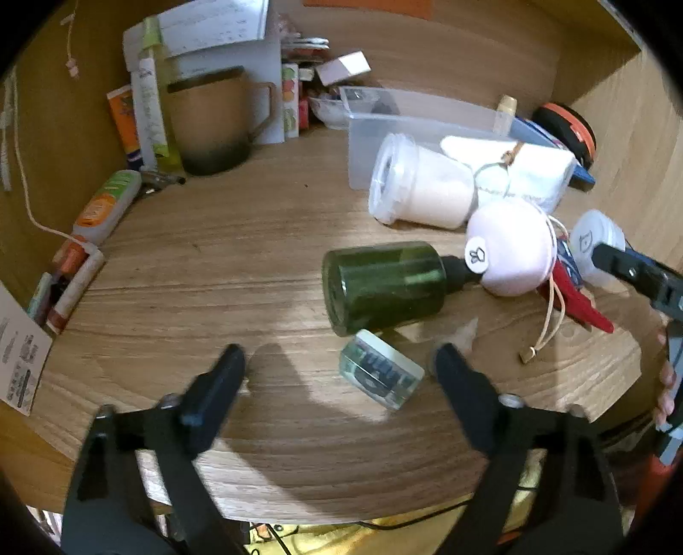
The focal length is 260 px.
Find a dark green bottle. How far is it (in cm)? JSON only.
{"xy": [380, 286], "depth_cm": 11.0}
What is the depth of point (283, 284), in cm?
15.5
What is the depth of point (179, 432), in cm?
5.6
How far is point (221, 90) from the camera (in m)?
0.18
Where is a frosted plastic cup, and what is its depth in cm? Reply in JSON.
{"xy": [416, 184], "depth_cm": 15.7}
